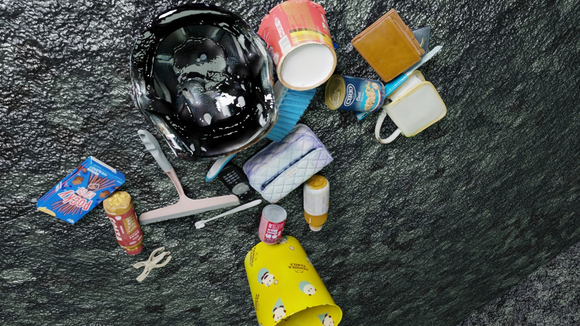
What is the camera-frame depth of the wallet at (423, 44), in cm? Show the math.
Edge pixels: (424, 26), (409, 74)
True size across the line of sight ≈ 11.3 cm
Apparent size = √((424 - 409)² + (74 - 26)²) = 50 px
Focal length ≈ 420 px
Depth = focal length × true size / apparent size = 420 × 11.3 / 50 = 94.9 cm
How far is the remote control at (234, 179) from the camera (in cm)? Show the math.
Edge pixels: (224, 166), (252, 197)
True size across the line of sight ≈ 9.9 cm
Apparent size = √((252 - 224)² + (197 - 166)²) = 42 px
Depth = focal length × true size / apparent size = 420 × 9.9 / 42 = 99.0 cm
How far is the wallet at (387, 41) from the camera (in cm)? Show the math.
Edge pixels: (371, 24), (406, 69)
True size across the line of sight ≈ 11.9 cm
Apparent size = √((406 - 371)² + (69 - 24)²) = 57 px
Depth = focal length × true size / apparent size = 420 × 11.9 / 57 = 87.7 cm
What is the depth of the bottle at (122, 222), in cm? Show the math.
Edge pixels: (113, 192), (138, 253)
True size across the line of sight ≈ 14.8 cm
Apparent size = √((138 - 113)² + (253 - 192)²) = 66 px
Depth = focal length × true size / apparent size = 420 × 14.8 / 66 = 94.2 cm
